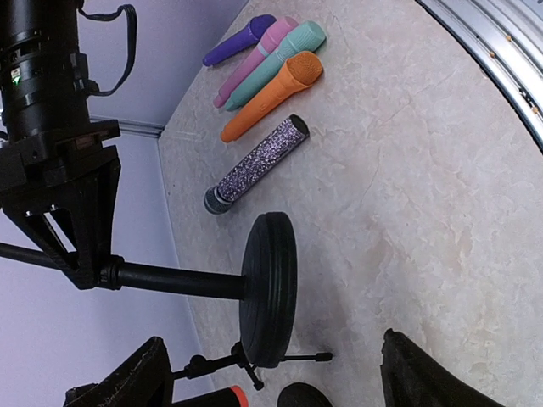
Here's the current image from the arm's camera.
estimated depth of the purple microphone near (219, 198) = 49.6 centimeters.
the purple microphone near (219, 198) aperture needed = 4.0 centimeters.
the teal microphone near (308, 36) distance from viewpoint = 36.3 centimeters.
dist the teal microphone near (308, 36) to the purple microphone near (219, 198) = 29.2 centimeters.
